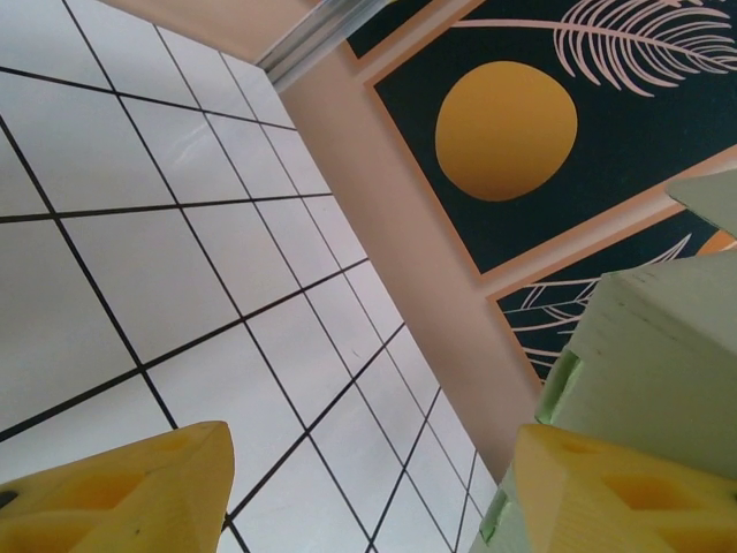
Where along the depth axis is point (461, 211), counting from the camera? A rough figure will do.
Depth: 0.64 metres.
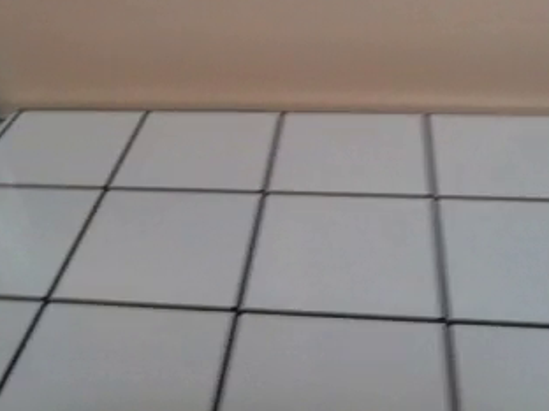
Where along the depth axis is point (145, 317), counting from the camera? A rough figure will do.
Depth: 0.34 metres.
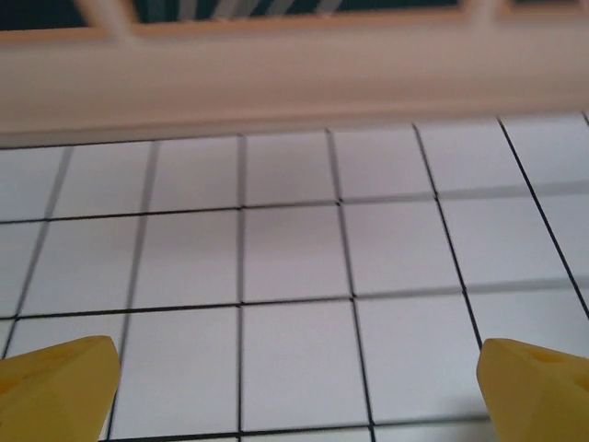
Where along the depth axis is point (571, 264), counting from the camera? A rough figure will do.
Depth: 0.33 metres.
